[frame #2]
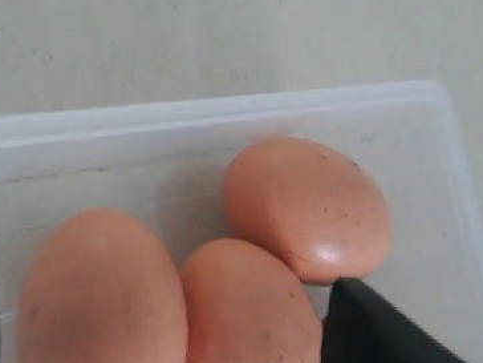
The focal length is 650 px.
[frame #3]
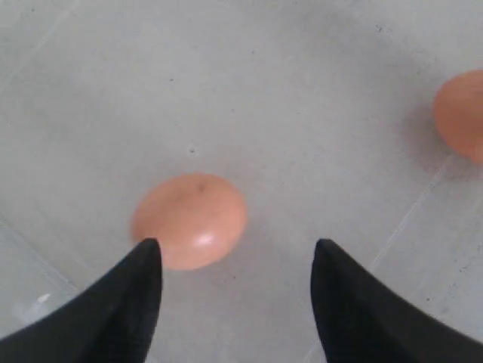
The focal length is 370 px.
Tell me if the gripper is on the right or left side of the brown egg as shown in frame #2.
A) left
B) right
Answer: B)
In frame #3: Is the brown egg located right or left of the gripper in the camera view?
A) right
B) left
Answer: A)
